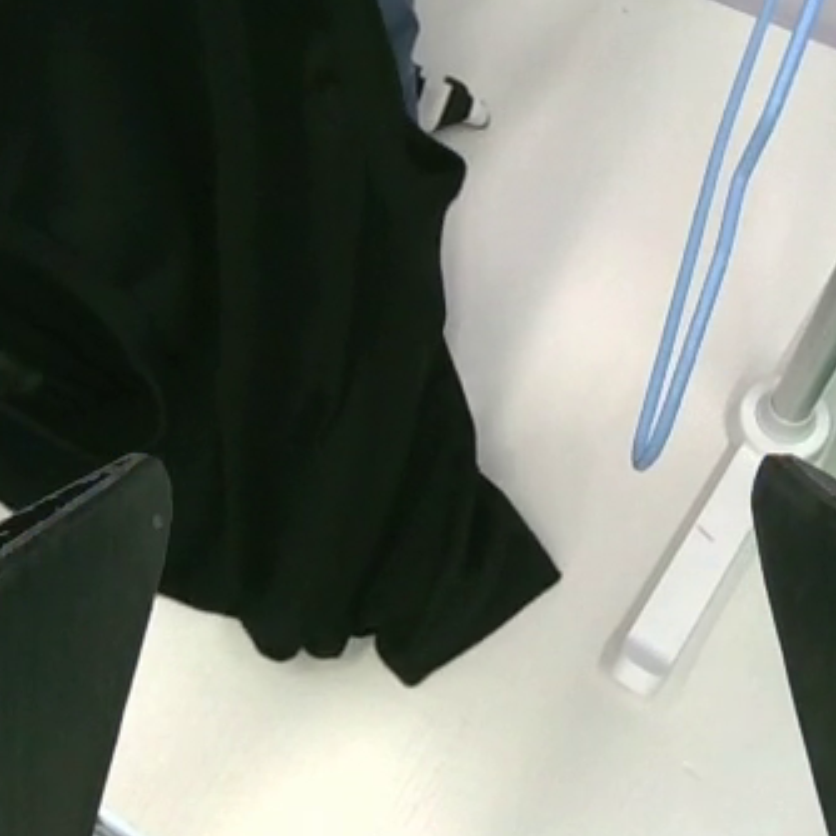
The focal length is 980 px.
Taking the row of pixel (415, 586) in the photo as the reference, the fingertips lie above it.
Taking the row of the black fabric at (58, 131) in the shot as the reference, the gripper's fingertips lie below it.
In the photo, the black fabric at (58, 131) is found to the left of the gripper.
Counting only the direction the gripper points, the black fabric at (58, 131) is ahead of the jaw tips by 0.15 m.
